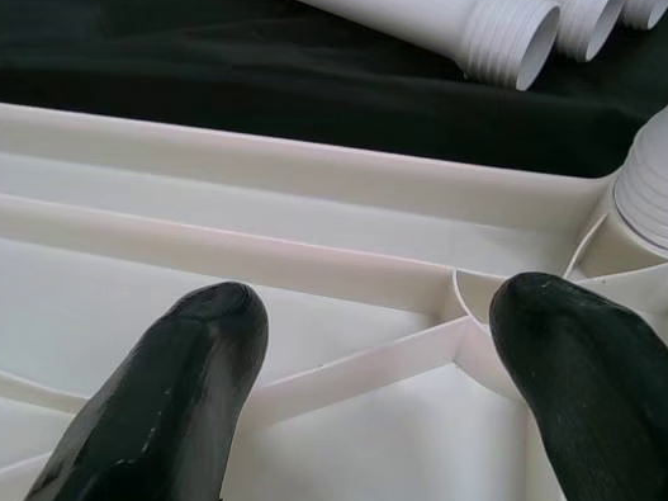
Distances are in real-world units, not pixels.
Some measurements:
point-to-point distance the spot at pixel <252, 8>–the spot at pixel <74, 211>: 18.0 centimetres
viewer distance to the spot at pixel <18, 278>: 19.6 centimetres
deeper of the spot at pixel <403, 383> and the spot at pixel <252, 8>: The spot at pixel <252, 8>
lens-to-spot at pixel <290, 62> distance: 27.2 centimetres
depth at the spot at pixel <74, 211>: 19.5 centimetres
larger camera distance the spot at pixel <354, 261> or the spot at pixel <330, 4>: The spot at pixel <330, 4>
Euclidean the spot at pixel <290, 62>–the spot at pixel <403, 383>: 18.6 centimetres
